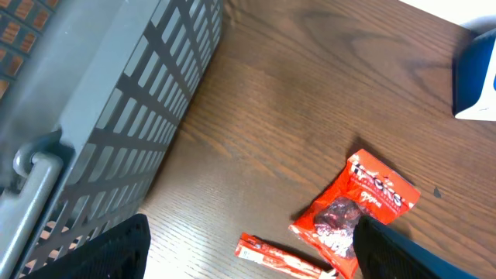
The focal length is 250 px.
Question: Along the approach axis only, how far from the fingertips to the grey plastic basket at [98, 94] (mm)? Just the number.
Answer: 45

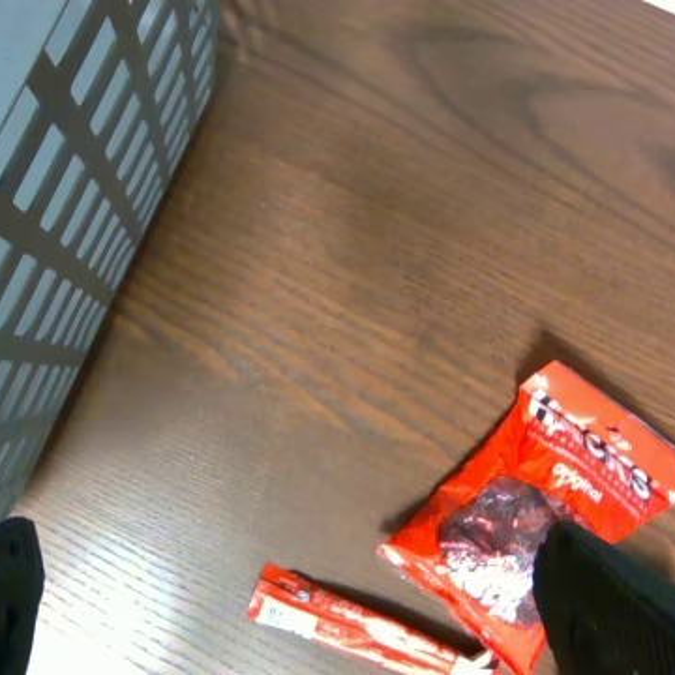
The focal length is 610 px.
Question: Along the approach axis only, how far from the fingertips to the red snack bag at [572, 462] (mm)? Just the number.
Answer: 211

